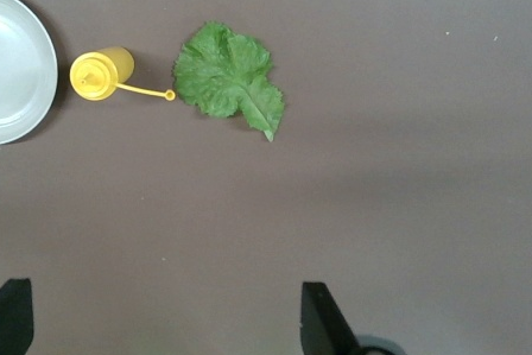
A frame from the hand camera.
finger-to-green lettuce leaf at (223, 67) gap ... 43.9 centimetres
